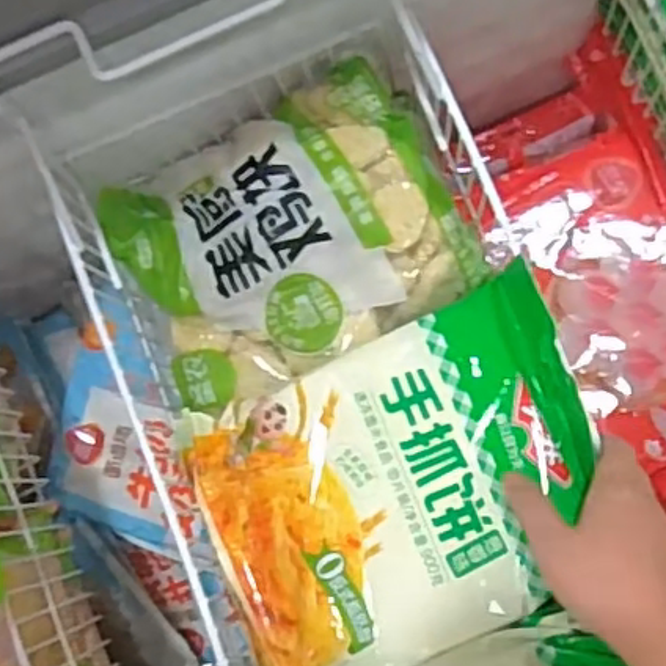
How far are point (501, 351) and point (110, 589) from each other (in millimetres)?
435

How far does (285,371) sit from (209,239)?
0.111 metres

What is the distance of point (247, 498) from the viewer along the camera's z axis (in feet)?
1.977

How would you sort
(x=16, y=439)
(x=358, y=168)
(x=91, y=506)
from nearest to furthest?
(x=358, y=168) < (x=16, y=439) < (x=91, y=506)

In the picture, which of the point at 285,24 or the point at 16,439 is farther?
the point at 16,439

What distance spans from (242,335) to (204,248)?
0.069 m

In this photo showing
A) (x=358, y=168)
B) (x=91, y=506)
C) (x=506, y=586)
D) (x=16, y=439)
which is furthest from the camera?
(x=91, y=506)

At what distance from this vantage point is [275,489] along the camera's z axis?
22.85 inches

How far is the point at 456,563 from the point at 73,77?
1.297ft

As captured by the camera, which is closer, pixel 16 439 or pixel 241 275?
pixel 241 275

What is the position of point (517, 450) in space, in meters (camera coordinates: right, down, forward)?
(0.118, 0.075, 0.559)

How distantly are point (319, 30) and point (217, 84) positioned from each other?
78mm

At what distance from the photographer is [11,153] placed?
2.011 feet

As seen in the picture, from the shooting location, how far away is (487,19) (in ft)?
2.286

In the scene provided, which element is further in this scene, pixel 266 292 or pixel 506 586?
pixel 266 292

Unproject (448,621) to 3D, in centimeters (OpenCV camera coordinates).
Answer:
(7.5, 18.7, 56.1)

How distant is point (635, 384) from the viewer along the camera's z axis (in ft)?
2.456

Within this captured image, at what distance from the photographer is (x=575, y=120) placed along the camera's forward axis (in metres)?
0.820

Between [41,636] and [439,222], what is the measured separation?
1.338ft

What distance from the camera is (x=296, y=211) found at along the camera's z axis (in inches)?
24.25

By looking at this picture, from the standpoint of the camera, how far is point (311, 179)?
2.028 feet

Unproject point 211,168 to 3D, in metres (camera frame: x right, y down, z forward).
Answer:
(-0.089, -0.121, 0.655)

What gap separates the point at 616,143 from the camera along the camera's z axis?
2.525 ft
